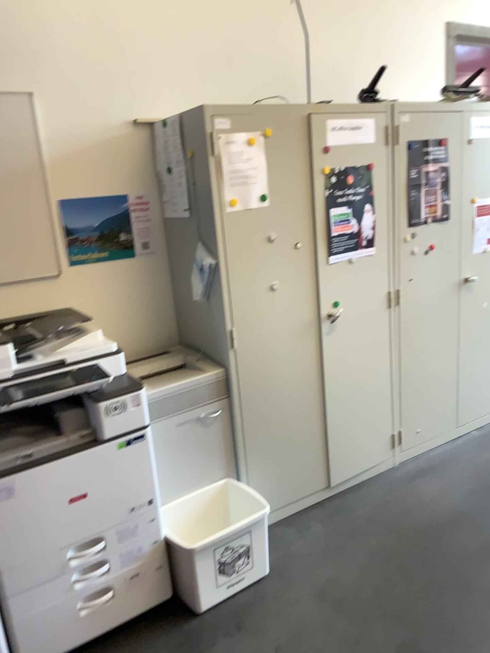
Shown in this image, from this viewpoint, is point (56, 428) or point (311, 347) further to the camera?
point (311, 347)

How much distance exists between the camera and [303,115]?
92.5 inches

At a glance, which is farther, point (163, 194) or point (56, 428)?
point (163, 194)

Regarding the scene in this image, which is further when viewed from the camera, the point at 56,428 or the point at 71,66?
the point at 71,66

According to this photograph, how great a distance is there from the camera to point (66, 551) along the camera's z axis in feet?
6.06

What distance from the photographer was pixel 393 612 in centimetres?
202

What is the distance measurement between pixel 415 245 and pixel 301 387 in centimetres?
102

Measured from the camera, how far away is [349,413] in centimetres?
279

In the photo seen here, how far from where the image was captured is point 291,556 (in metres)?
2.36

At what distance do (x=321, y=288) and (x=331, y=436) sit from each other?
764 mm

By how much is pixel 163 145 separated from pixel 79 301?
2.58 ft

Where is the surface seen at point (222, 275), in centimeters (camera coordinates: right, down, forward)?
(-9, -18, 224)

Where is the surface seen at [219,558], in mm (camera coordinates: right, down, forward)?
(-94, 923, 2090)

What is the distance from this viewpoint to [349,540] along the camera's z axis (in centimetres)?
244

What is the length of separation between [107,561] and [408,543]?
4.26 feet

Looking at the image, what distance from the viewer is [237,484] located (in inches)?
95.5

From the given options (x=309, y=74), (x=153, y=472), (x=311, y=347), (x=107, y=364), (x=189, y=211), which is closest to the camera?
(x=107, y=364)

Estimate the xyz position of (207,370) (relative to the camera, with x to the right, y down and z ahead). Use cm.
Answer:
(-16, 22, 238)

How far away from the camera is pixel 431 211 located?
114 inches

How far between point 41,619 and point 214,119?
191 centimetres

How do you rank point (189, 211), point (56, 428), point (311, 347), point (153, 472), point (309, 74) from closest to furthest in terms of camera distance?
point (56, 428) < point (153, 472) < point (189, 211) < point (311, 347) < point (309, 74)

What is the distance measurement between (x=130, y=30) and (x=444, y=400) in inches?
101

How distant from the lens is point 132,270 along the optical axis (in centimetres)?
257
